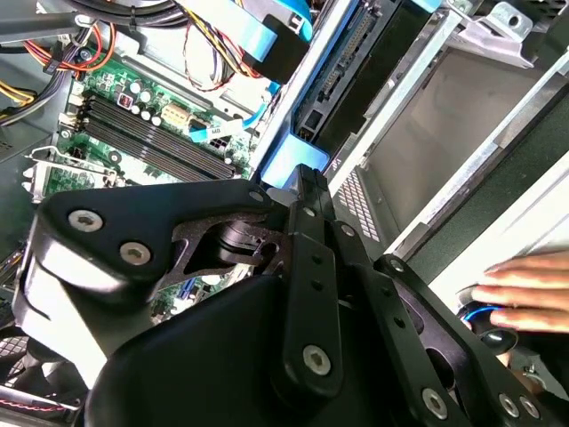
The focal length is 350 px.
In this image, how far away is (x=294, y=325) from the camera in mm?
69

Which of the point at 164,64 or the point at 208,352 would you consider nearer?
the point at 208,352

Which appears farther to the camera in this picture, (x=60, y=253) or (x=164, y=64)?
(x=164, y=64)

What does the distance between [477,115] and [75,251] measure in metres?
0.196

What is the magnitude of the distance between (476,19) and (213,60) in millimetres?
185

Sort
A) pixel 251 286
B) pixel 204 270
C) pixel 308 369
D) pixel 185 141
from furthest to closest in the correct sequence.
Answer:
pixel 185 141 > pixel 204 270 > pixel 251 286 > pixel 308 369

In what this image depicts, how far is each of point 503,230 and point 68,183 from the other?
0.433m

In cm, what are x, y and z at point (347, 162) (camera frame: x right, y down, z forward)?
(2.9, -2.3, 16.2)

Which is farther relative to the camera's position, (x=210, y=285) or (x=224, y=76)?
(x=210, y=285)

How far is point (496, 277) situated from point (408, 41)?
32.6 centimetres

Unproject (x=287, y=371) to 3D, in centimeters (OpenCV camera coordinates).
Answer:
(0.1, 2.8, 6.0)

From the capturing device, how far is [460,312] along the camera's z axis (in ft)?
1.300

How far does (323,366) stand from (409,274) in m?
0.065

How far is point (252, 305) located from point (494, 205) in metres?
0.122

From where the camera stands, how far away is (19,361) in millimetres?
284

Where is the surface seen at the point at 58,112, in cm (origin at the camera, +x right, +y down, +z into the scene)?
(-19.6, -8.6, 30.3)

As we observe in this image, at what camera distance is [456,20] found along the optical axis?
0.430 ft

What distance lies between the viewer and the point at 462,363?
3.63 inches

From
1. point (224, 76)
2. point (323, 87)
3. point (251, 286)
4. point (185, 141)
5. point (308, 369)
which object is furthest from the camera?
point (185, 141)

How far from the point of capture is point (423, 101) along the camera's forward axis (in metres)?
0.264

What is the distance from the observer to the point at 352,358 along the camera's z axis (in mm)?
78

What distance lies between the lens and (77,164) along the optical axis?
306mm

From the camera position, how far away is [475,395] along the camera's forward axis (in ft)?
0.277
